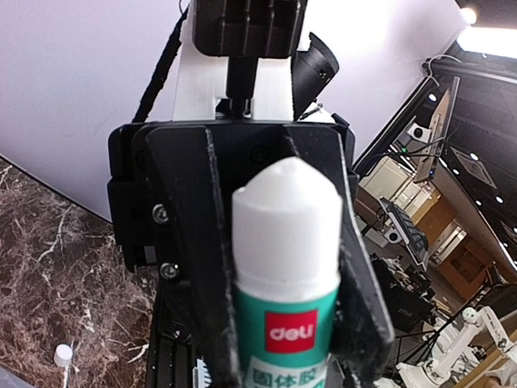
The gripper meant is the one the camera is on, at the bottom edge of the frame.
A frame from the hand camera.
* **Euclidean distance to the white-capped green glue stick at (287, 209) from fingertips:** 0.07 metres.
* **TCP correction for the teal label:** Left 0.00 metres and up 0.04 metres.
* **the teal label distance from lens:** 0.06 metres.
